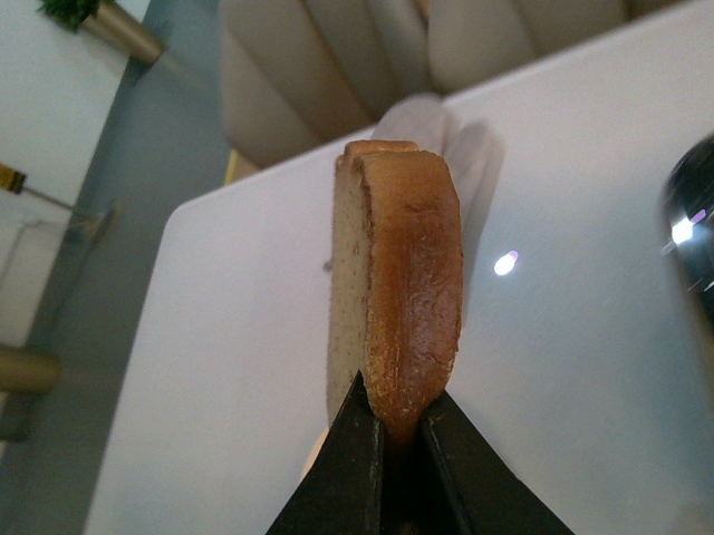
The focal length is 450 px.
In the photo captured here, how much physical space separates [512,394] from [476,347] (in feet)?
0.184

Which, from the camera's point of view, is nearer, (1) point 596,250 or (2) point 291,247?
(1) point 596,250

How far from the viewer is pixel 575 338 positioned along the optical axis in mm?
391

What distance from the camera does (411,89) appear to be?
0.723 metres

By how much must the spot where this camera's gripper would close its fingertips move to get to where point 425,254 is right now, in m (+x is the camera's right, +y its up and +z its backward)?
(0.004, 0.026, 0.021)

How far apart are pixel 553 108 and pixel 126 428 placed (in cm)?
77.9

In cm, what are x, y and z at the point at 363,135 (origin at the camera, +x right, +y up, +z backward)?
(0.9, 20.9, -67.5)

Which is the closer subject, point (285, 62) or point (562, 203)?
point (562, 203)

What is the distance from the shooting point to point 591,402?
36.5 cm

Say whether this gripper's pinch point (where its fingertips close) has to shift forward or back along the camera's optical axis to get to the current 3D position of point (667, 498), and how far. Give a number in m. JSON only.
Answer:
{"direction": "forward", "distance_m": 0.216}

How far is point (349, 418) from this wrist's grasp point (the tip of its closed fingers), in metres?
0.025

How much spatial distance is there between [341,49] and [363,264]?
2.588 feet

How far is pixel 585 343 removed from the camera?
1.261ft

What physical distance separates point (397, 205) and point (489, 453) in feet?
0.147

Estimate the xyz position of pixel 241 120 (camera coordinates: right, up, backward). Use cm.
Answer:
(-22.1, 29.1, -84.8)

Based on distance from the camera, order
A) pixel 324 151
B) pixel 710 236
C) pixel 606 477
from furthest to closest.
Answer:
pixel 324 151
pixel 606 477
pixel 710 236

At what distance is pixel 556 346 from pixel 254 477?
14.94 inches

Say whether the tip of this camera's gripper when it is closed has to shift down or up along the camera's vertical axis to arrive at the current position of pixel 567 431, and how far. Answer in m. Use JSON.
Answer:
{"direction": "down", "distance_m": 0.111}

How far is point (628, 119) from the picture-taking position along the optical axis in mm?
435

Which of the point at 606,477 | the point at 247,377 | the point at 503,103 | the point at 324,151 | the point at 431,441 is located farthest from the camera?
the point at 324,151

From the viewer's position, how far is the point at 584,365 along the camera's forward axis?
14.92 inches

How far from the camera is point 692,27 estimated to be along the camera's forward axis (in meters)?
0.433

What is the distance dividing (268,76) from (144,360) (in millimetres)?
572

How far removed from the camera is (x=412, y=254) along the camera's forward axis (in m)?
0.079

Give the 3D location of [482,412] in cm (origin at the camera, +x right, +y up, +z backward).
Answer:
(11.7, -13.1, -41.3)

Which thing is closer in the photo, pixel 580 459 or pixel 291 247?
pixel 580 459

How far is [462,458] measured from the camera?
0.069 meters
